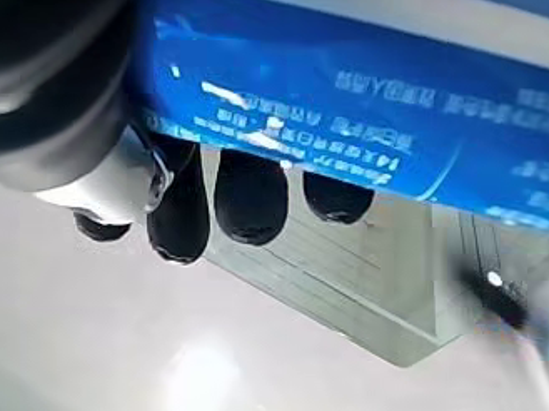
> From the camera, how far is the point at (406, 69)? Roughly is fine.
0.07 m
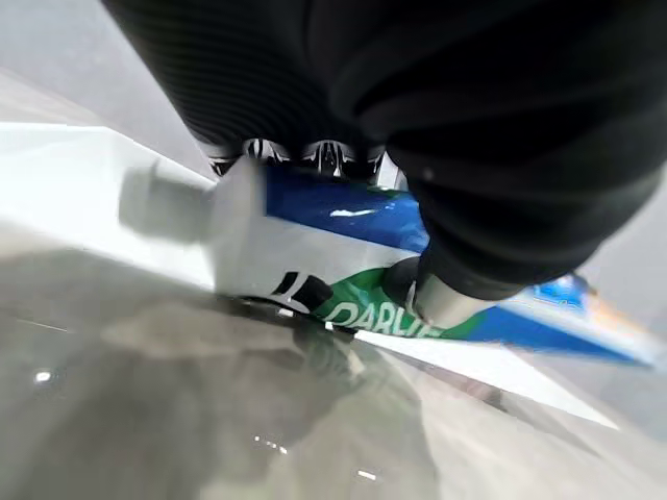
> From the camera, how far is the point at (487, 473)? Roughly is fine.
0.12 m
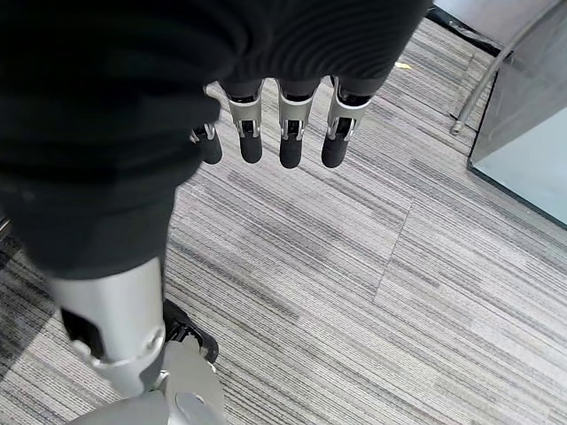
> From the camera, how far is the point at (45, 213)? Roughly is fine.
0.06 m
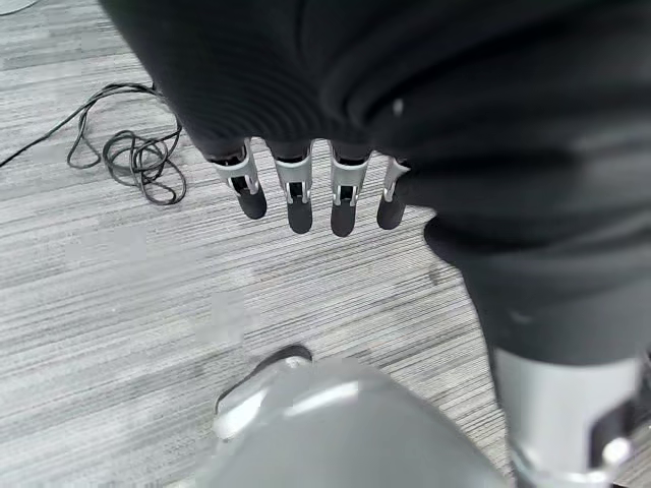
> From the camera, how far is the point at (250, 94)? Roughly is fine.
0.07 m
